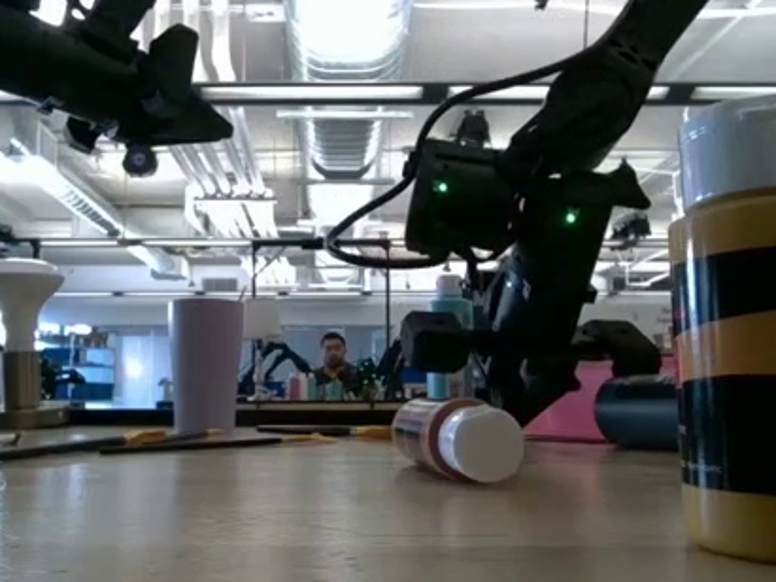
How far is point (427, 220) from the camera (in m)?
0.407
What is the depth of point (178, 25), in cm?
40.5
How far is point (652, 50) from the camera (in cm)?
40.1
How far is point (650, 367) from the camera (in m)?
0.438
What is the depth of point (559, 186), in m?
0.403
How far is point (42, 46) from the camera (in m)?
0.413
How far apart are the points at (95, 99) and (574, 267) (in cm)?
35.4
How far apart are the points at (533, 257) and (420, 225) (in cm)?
7.7
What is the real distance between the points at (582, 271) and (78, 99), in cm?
36.9
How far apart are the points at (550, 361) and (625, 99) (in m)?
0.183
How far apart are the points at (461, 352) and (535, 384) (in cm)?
7.9
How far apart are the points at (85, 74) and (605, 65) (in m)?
0.349
